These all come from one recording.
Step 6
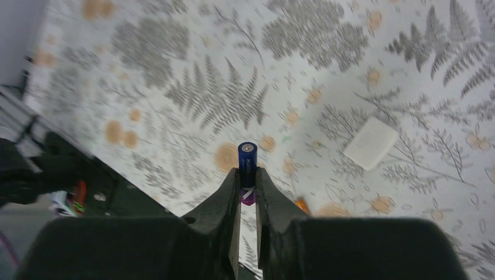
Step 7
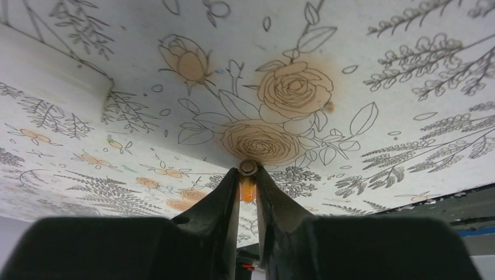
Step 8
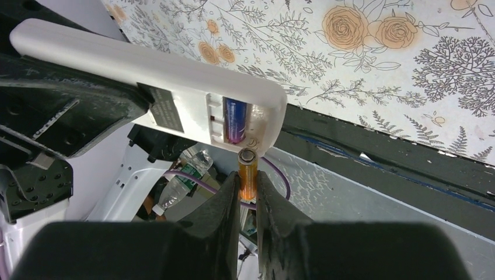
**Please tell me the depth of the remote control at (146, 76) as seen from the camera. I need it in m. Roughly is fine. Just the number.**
0.11

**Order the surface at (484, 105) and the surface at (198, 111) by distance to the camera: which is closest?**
surface at (198, 111)

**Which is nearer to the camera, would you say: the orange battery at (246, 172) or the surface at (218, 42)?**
orange battery at (246, 172)

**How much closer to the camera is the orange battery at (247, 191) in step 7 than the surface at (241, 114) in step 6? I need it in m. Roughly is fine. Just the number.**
0.17

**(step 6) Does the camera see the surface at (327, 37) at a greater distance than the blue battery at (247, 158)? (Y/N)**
Y

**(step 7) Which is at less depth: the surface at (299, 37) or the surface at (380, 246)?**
surface at (380, 246)

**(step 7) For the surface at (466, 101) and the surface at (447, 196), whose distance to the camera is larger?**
surface at (447, 196)

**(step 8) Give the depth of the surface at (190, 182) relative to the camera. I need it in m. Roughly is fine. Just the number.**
0.76

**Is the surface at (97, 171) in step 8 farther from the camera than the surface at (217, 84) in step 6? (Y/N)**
Y

